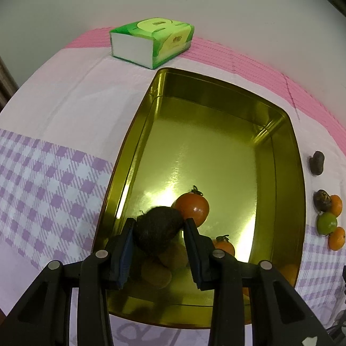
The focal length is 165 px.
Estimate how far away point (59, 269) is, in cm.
6.1
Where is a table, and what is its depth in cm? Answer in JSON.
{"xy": [36, 148], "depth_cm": 16.0}
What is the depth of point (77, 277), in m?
0.063
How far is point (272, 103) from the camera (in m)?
0.152
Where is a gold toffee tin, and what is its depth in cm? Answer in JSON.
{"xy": [281, 170], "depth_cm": 16.0}
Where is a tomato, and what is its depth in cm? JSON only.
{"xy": [193, 209], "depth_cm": 13.2}
